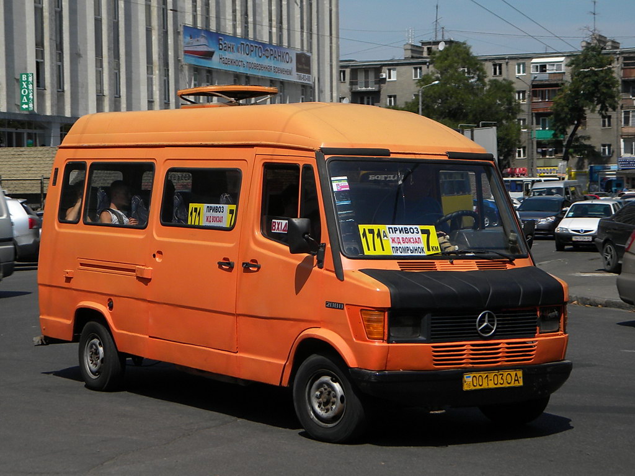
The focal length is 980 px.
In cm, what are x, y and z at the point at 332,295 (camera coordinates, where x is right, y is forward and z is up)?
(10, 670, -40)

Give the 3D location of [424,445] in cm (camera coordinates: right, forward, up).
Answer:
(73, 673, -143)

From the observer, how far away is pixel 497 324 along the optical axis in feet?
21.9

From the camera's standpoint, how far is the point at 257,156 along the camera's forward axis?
24.8 ft

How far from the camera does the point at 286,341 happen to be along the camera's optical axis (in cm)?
709

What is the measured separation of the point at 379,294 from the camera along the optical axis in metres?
6.36

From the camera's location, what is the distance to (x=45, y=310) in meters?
9.70

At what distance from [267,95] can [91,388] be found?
3461mm

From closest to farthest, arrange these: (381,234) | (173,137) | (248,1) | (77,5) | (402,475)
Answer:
(402,475)
(381,234)
(173,137)
(77,5)
(248,1)

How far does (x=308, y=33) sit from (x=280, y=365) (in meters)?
71.2

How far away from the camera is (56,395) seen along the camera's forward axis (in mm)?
8617

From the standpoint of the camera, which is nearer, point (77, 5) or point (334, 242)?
point (334, 242)

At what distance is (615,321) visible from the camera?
14414 mm

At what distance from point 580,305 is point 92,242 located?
1022 cm

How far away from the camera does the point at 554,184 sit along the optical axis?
5003 cm

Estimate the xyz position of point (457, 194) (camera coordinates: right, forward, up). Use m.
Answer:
(1.07, 7.53, 0.34)

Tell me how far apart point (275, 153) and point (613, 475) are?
3312mm

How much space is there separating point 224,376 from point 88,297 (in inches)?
81.1

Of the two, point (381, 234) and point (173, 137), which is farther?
point (173, 137)

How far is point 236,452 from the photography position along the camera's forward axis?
21.2 ft

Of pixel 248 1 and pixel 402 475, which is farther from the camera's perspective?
pixel 248 1

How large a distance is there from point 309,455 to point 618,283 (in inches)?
344

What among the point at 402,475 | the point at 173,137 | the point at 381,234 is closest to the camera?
the point at 402,475
